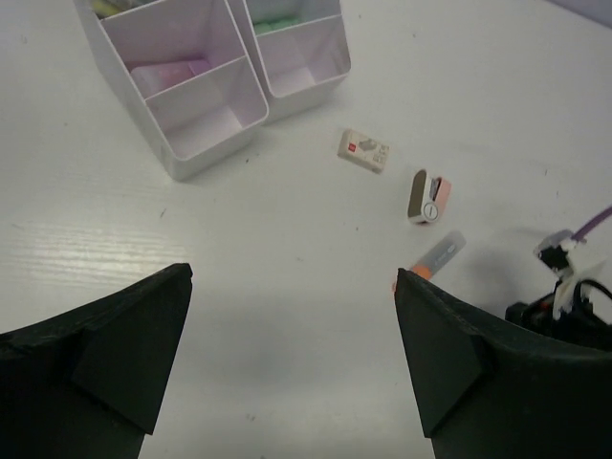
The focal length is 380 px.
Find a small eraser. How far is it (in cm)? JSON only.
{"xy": [361, 150], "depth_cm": 42.2}
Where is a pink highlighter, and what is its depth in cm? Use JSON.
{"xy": [151, 78], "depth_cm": 30.2}
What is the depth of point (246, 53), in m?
0.30
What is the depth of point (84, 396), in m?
0.08
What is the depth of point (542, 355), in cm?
6.2
